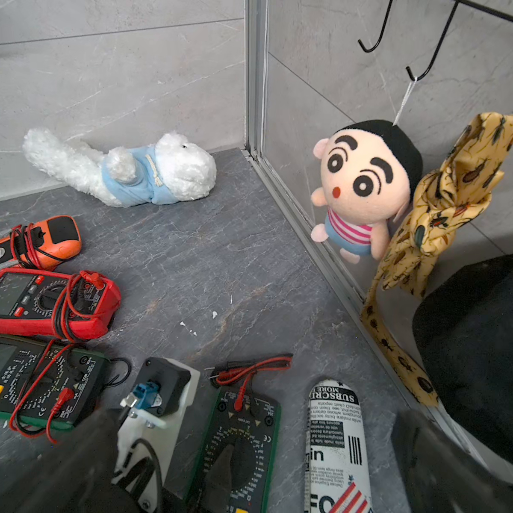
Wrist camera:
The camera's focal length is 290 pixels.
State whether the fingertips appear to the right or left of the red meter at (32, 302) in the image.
right
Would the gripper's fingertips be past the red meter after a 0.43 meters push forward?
yes
